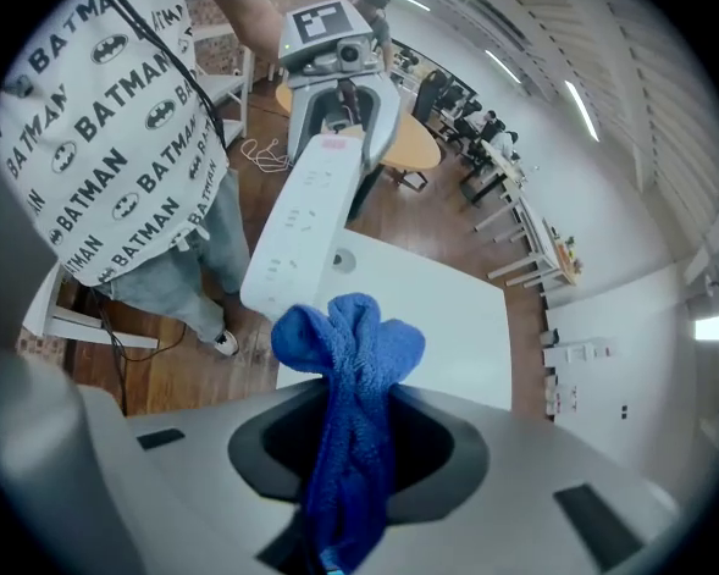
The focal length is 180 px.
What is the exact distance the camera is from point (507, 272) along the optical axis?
2.336 meters

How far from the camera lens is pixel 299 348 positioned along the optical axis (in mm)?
110

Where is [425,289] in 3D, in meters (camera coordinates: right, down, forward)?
(0.187, 0.007, 0.502)

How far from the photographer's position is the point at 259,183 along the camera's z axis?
1.200 m

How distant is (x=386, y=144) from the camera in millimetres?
144

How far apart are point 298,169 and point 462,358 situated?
0.584m

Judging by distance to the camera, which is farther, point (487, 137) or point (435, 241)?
point (487, 137)

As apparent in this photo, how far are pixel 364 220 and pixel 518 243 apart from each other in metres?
3.357

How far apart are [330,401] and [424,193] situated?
99.22 inches

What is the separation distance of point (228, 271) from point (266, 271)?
582 mm

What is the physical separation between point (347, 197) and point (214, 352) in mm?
1120

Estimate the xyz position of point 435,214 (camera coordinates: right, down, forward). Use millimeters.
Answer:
(915, -887, 2041)

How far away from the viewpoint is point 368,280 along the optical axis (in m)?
0.440

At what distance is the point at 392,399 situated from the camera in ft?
0.291

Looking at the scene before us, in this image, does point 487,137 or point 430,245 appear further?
point 487,137

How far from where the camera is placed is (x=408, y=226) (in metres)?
1.790

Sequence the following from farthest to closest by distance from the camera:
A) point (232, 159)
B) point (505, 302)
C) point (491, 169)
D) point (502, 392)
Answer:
point (491, 169) > point (505, 302) > point (232, 159) > point (502, 392)

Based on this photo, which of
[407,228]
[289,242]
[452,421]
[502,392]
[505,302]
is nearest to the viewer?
[452,421]

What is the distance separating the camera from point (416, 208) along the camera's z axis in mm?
1946

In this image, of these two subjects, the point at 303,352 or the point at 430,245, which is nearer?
the point at 303,352

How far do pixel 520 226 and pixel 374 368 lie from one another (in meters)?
3.182

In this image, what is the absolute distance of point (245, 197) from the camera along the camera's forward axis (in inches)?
44.52

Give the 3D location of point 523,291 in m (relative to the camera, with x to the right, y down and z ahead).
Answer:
(2.685, 0.057, 2.425)
